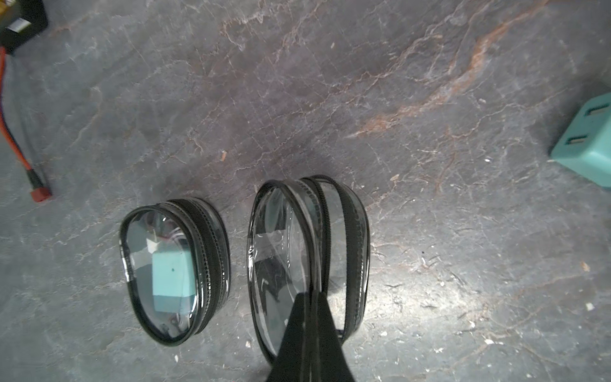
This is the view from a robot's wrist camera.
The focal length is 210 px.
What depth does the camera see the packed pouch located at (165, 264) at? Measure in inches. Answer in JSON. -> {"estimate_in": 6.6}
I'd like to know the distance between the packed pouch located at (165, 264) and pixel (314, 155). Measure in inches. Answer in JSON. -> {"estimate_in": 5.6}
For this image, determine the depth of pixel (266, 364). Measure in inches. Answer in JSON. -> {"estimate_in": 7.5}
